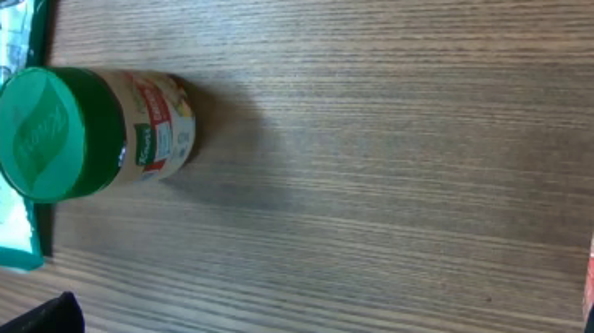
For the fingertips to be even with the green lid located at 58,122, the arm must advance 6 inches.
The green-lidded jar located at 93,127 lies roughly 7 inches from the fingertips.
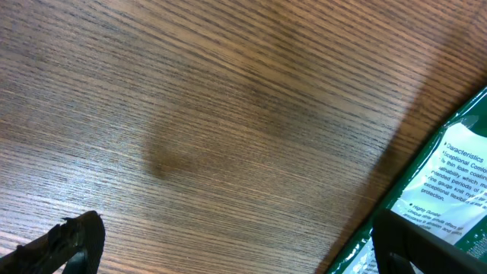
The package located at 437,196 lies roughly 5 inches from the fingertips.
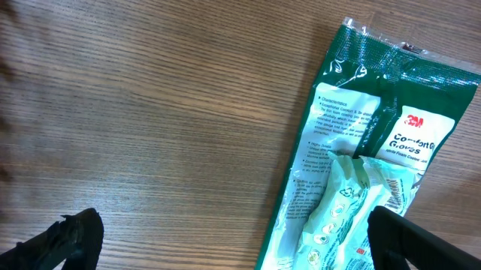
The pale green packet located at 333,247 lies roughly 6 inches from the fingertips.
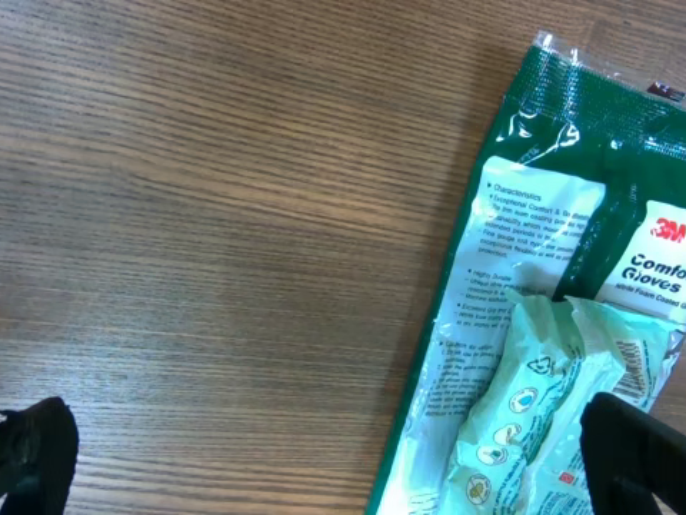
The package located at 622,188 lies roughly 6 inches from the fingertips.
